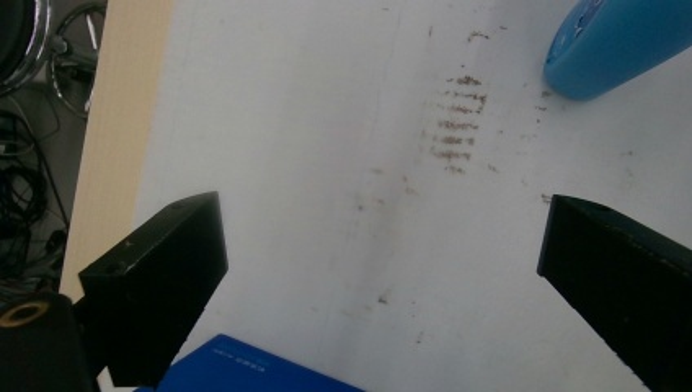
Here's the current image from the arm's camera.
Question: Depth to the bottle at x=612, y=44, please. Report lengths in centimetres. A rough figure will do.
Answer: 17 cm.

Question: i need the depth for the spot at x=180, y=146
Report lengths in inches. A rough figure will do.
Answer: 13 in.

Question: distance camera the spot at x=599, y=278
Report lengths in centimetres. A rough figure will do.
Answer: 8 cm.

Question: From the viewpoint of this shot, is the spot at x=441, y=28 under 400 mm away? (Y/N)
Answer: Y.

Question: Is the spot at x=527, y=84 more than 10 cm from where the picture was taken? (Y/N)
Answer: Y.

